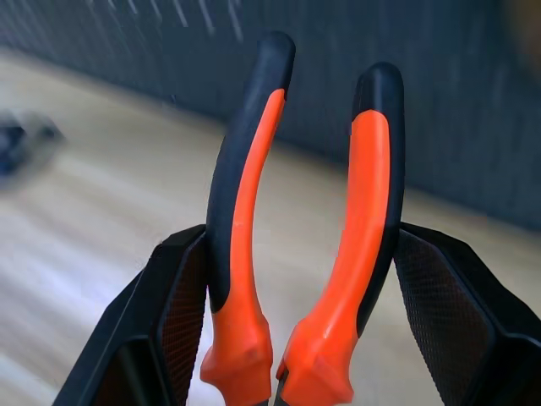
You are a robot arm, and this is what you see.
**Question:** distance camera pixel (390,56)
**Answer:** 0.199 m.

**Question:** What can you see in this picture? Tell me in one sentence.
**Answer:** A tool with two orange and black handles, which looks like a pair of pliers, sits between the two dark gripper fingers, above a pale surface with a dark panel behind.

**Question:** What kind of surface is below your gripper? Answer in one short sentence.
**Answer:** It is a pale, light wood-coloured surface with soft streaks.

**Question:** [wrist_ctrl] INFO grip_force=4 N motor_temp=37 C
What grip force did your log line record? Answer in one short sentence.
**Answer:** The recorded grip force was 4 N.

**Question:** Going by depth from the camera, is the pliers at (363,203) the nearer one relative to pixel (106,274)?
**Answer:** Yes.

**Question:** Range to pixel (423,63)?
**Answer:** 0.195 m.

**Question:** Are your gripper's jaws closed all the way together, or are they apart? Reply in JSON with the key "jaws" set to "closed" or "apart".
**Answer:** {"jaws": "apart"}

